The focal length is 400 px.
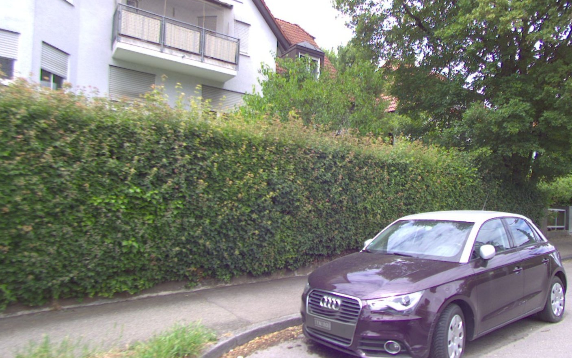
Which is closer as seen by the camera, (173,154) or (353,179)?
(173,154)

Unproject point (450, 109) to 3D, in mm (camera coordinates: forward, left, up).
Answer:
(13579, -5640, 2292)

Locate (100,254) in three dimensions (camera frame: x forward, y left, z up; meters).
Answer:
(5.13, 2.29, -0.91)

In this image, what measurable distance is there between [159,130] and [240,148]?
48.0 inches

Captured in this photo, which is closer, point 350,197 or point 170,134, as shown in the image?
point 170,134

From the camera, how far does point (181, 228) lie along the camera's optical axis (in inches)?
226

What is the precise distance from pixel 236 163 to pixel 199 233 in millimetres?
1164

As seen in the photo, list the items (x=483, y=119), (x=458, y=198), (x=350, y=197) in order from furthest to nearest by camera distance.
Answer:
(x=483, y=119) → (x=458, y=198) → (x=350, y=197)

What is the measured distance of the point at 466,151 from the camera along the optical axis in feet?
42.2

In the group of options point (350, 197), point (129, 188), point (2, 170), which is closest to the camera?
point (2, 170)

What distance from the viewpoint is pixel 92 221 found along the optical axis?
5066 millimetres

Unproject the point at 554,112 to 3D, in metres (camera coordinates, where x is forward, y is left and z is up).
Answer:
(9.67, -6.69, 1.59)

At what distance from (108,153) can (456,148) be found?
29.8 feet

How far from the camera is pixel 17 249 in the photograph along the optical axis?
470 cm

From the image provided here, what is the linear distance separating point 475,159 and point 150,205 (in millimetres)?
8805

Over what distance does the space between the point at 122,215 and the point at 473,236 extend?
418 cm

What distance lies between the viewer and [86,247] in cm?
500

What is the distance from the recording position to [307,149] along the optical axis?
7.23 meters

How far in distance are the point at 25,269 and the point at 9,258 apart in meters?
0.20

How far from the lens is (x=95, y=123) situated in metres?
5.18

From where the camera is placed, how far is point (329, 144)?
7.26 m

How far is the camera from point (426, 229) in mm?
4658

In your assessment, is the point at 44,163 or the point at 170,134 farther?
the point at 170,134
